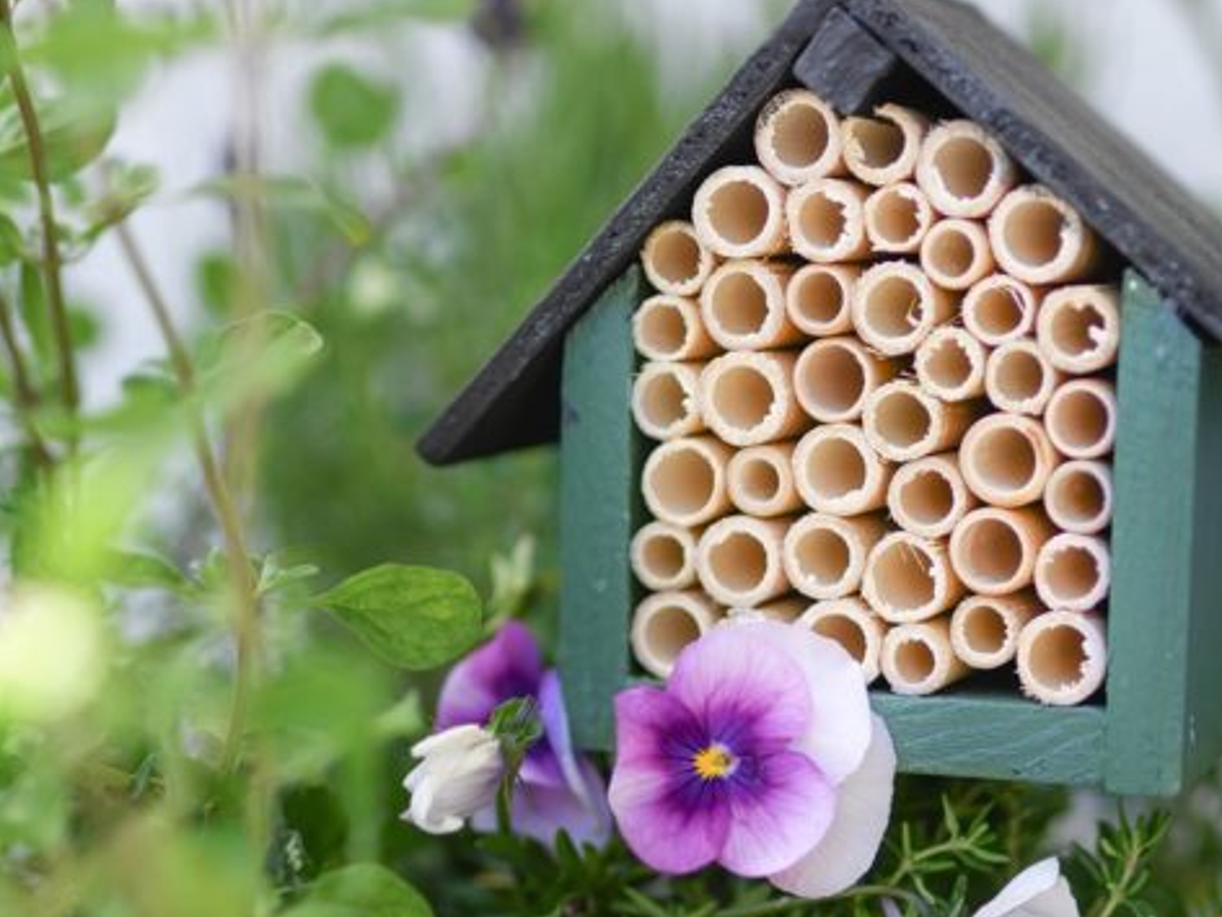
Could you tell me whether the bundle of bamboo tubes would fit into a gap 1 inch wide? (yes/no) No
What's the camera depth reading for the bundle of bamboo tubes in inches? 19.5 inches
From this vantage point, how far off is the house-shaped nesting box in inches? 19.4 inches
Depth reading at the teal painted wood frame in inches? 19.0 inches
